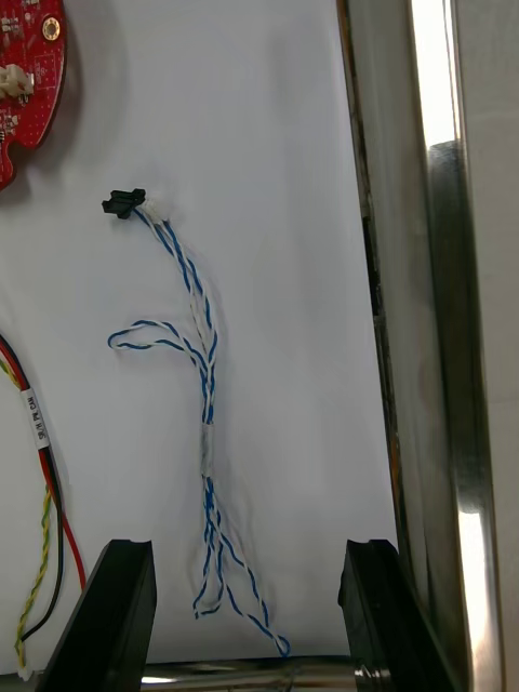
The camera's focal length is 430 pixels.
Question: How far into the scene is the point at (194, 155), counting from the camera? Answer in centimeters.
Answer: Approximately 14.3 cm.

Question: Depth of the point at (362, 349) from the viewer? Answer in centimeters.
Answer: Approximately 15.0 cm.

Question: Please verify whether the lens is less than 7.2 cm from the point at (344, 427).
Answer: No.

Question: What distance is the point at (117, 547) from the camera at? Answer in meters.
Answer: Approximately 0.096 m.

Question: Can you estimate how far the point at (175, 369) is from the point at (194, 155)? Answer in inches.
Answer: Approximately 2.9 in.

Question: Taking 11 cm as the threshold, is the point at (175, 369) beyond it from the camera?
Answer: Yes.

